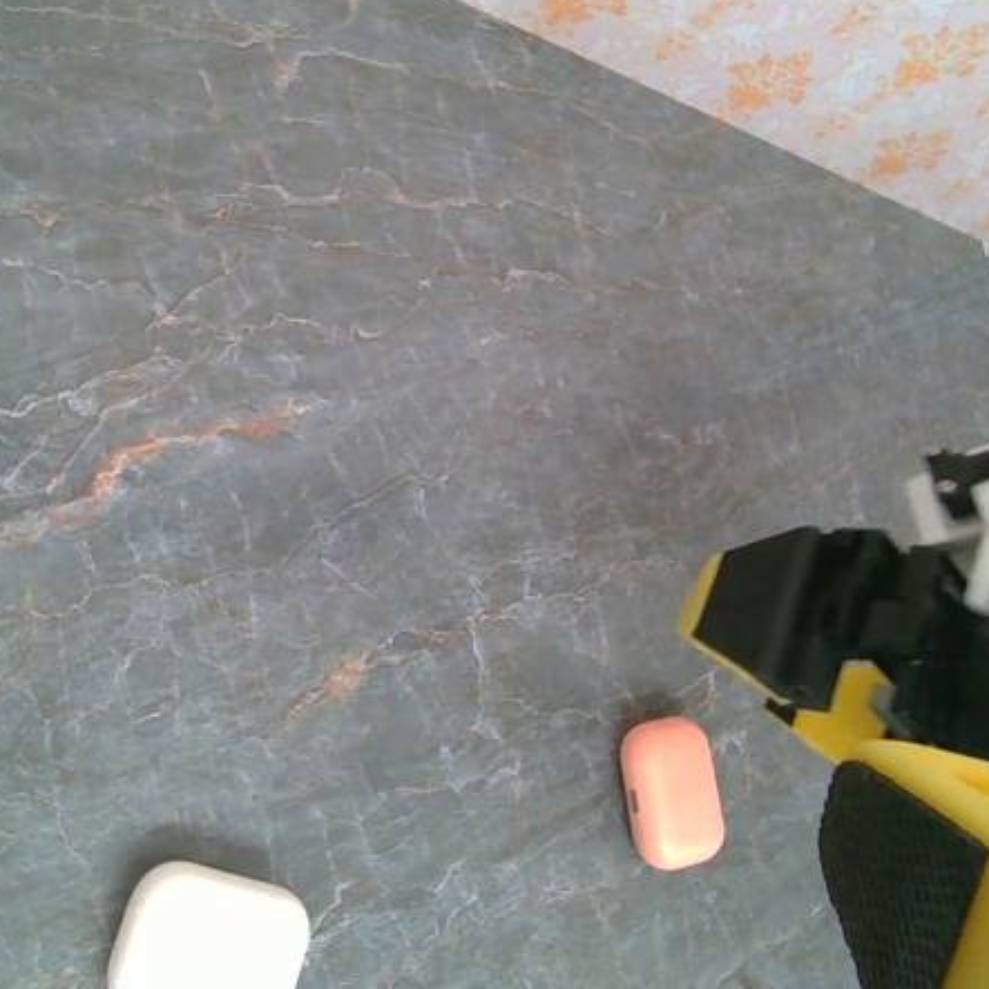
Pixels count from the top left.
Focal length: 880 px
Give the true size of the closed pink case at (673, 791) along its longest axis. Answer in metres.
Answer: Roughly 0.059 m
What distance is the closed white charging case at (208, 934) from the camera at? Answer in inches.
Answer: Roughly 10.4 in
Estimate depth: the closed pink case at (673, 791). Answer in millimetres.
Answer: Roughly 364 mm
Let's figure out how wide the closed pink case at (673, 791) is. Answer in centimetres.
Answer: Roughly 4.0 cm
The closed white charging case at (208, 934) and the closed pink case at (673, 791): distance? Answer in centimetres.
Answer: Roughly 20.0 cm
